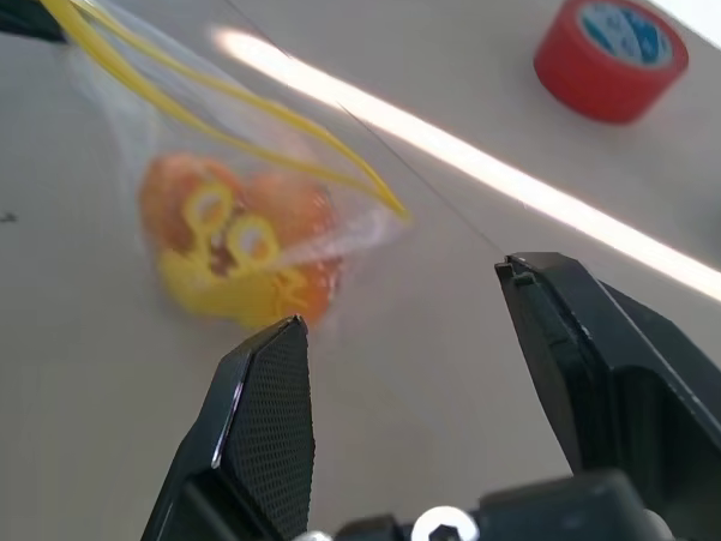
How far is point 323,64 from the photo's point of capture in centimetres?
33.5

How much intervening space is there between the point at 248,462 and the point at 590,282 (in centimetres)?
5.7

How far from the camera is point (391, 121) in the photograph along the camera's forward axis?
31.9cm

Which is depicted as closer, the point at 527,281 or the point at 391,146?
the point at 527,281

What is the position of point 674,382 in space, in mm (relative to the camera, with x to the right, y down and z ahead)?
(38, 14, 57)

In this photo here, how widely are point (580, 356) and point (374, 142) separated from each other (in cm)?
26.1

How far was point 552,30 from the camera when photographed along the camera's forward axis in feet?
1.188

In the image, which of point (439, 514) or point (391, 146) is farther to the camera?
point (391, 146)

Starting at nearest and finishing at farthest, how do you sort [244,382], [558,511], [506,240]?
[558,511] < [244,382] < [506,240]

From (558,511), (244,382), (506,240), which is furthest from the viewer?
(506,240)

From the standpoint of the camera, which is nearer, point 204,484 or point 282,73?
point 204,484

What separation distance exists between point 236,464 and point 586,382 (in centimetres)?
4.9

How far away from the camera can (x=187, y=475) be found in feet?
0.206

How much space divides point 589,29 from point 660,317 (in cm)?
36.1

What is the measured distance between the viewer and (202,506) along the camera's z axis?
62 millimetres

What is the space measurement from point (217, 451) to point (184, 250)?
153 mm

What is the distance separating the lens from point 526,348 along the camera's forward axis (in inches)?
3.21

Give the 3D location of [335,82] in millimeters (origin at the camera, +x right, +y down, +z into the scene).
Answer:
(-18, -131, 328)

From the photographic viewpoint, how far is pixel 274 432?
7.8cm

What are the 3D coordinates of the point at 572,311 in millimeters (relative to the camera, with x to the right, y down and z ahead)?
(30, 6, 66)

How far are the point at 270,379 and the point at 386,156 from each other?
0.790 feet

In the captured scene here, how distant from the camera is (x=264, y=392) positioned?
7.9 cm

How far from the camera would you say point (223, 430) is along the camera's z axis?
66mm
